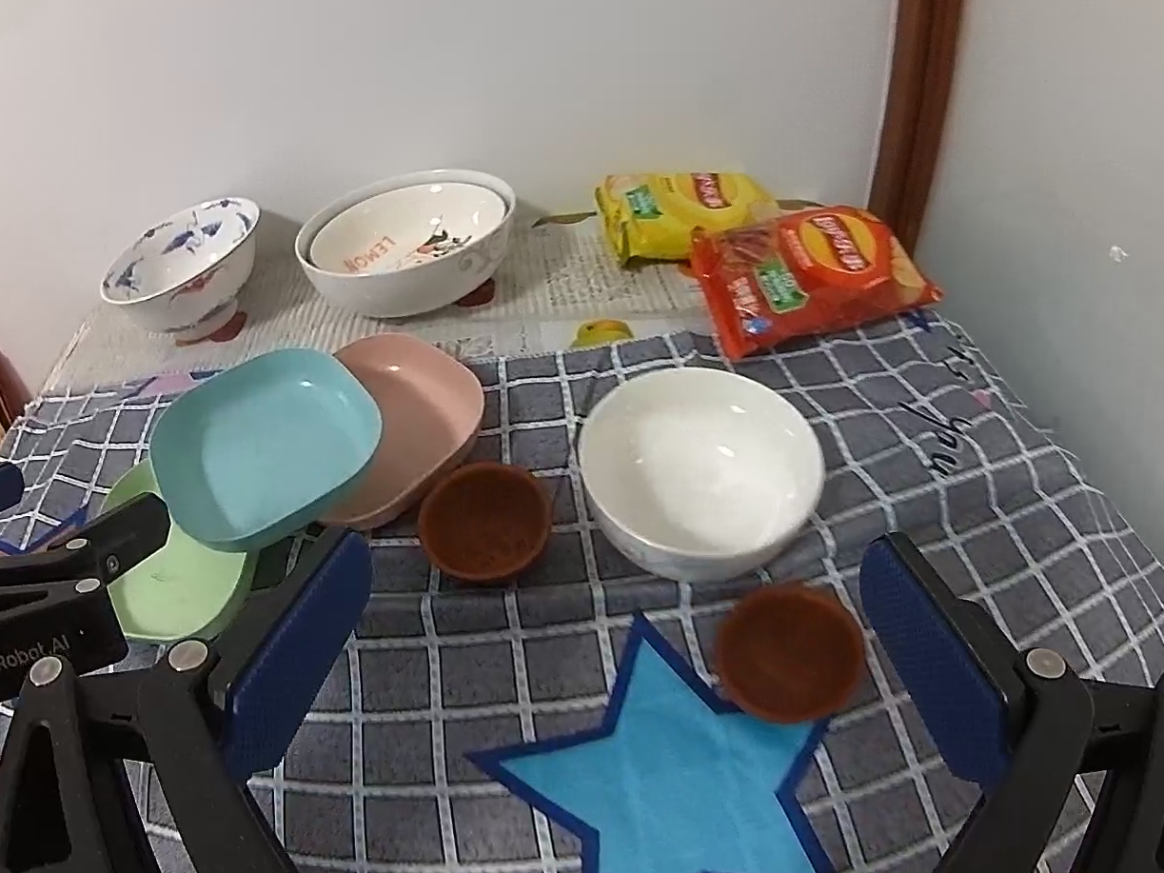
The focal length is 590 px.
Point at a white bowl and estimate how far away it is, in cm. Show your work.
Position in the image: (700, 472)
Opposite edges: (593, 507), (813, 434)
Span in the image = sqrt((813 - 593)**2 + (507 - 434)**2) = 232 px
Actual span ~ 12.1 cm
Distance from the camera = focal length * actual span / span in the image = 590 * 12.1 / 232 = 30.8 cm
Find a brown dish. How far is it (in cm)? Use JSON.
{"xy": [791, 657], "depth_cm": 24.4}
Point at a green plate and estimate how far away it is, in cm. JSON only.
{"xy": [187, 588], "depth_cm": 26.6}
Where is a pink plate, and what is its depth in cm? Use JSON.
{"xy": [425, 394], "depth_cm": 38.4}
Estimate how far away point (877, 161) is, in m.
0.629
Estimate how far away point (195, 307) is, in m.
0.411
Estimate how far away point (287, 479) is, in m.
0.299
